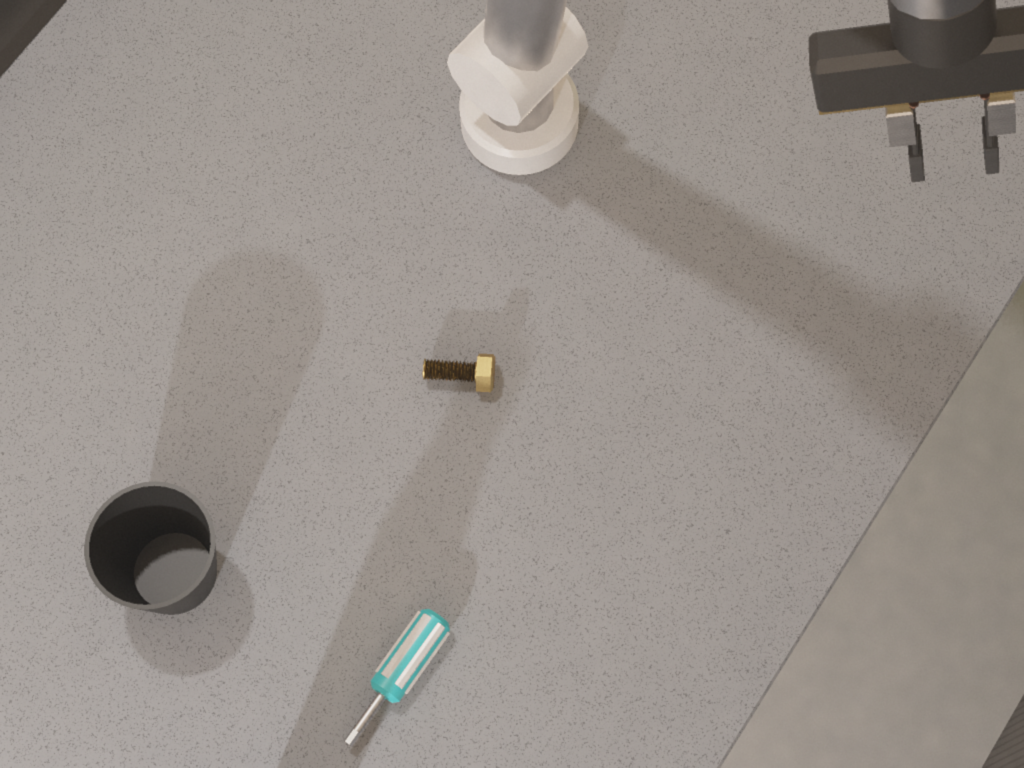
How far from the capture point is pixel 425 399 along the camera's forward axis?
1214 mm

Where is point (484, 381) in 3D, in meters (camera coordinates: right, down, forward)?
(-0.019, -0.002, 1.195)

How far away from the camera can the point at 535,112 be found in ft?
4.010

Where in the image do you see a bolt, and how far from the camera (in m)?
[463, 371], 1.202 m

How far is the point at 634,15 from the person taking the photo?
4.318ft

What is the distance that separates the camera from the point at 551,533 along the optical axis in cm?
117.9

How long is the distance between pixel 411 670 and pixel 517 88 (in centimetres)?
39.7

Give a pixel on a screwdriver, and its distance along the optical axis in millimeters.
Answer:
(404, 664), 1126 millimeters

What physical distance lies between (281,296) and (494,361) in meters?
0.168

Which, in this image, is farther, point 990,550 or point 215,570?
point 990,550

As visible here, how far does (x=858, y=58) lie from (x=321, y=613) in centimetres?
55.2

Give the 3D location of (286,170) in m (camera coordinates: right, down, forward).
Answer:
(-0.169, -0.160, 1.277)

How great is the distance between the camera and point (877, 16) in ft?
4.305

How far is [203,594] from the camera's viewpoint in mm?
1143

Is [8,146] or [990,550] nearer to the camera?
[8,146]

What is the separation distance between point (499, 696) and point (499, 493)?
0.141m

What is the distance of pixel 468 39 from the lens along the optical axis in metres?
1.171

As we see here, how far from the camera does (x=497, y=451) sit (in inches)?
47.24

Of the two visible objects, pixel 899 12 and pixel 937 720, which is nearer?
pixel 899 12
